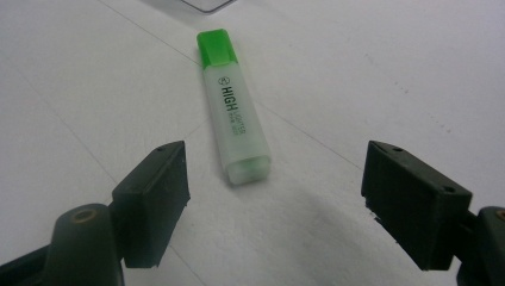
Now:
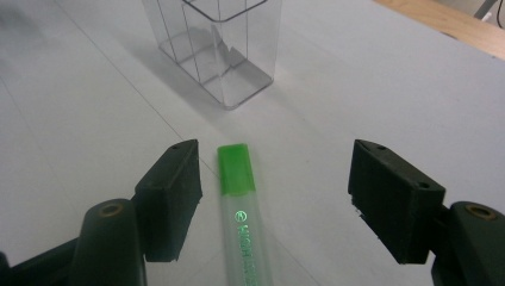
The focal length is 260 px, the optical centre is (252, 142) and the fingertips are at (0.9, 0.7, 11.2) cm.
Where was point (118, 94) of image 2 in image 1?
[91, 13]
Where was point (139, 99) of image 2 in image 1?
[114, 14]
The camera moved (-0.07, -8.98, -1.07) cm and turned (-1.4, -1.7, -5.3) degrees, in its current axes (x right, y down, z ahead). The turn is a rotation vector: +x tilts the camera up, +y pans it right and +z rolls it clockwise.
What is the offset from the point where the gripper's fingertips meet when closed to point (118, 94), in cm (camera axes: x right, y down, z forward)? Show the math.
Same point in image 1: (91, 13)
Lens distortion: small
With the camera's turn undone = (91, 13) rotated by (1.4, 1.7, 5.3) degrees = (112, -7)
Shift in y = -7 - 94 = -101 px
Pixels from centre = -7 - 142 = -149 px
Depth = (focal length · move down - pixels from centre · move ahead) / shift = (260 · (-8.98) - (-149) · (-1.07)) / (-101) = (-2334.8 - 159.43) / (-101) = -2494.23 / (-101) = 24.7 cm
Right of the camera = (x - centre x) · depth / focal length = (118 - 252) · 24.7 / 260 = -12.7 cm
Down from the camera = (y - centre y) · depth / focal length = (94 - 142) · 24.7 / 260 = -4.6 cm
From the fingertips = (right, down, depth) - fingertips = (-12.7, -4.6, 24.7) - (0.9, 0.7, 11.2) = (-13.6, -5.3, 13.5) cm
Between the fingers? no
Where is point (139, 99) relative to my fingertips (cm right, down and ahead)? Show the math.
Same point in image 1: (114, 14)
Lens distortion: small
With the camera's turn undone = (114, 14) rotated by (1.4, 1.7, 5.3) degrees = (135, -4)
Shift in y = -4 - 99 = -103 px
Pixels from centre = -4 - 142 = -146 px
Depth = (focal length · move down - pixels from centre · move ahead) / shift = (260 · (-8.98) - (-146) · (-1.07)) / (-103) = (-2334.8 - 156.22) / (-103) = -2491.02 / (-103) = 24.2 cm
Right of the camera = (x - centre x) · depth / focal length = (139 - 252) · 24.2 / 260 = -10.5 cm
Down from the camera = (y - centre y) · depth / focal length = (99 - 142) · 24.2 / 260 = -4.0 cm
From the fingertips = (right, down, depth) - fingertips = (-10.5, -4.0, 24.2) - (0.9, 0.7, 11.2) = (-11.4, -4.7, 13.0) cm
Between the fingers? no
